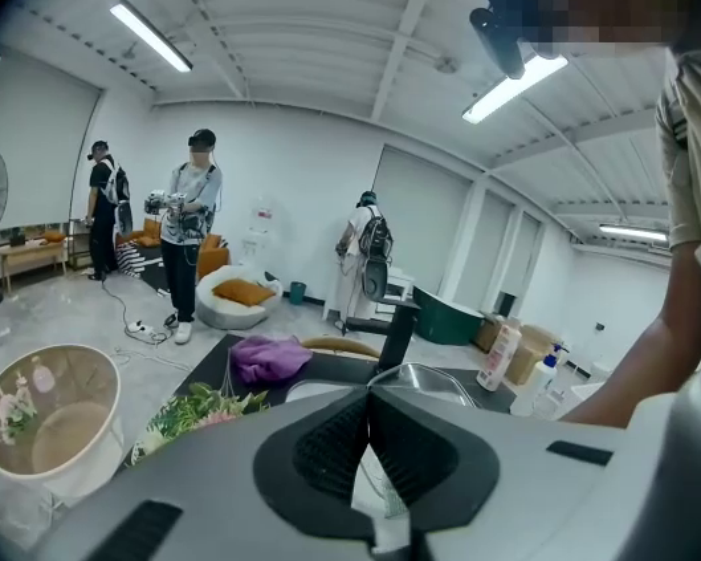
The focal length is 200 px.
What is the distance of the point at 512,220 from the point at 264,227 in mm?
4005

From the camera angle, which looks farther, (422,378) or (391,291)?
(391,291)

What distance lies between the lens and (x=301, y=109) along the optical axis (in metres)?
2.350

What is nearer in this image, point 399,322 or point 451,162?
point 399,322

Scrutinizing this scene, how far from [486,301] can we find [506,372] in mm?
1462

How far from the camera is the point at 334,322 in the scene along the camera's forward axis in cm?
247.6

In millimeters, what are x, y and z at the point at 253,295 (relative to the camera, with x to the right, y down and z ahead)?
(-971, 142, 1912)

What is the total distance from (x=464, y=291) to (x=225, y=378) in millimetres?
3554

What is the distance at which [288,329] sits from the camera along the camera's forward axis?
2037mm

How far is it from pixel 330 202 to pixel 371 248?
1118 millimetres

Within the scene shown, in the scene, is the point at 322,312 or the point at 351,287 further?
the point at 322,312

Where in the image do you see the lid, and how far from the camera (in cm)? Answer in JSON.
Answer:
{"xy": [426, 378], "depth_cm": 43.9}

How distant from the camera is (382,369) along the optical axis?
1.499 ft

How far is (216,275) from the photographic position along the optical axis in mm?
2045

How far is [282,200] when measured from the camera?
261.4cm

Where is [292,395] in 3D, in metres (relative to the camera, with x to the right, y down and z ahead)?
(-0.113, 0.217, 0.340)

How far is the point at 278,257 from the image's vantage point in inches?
108.40

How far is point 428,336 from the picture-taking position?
2.608 metres
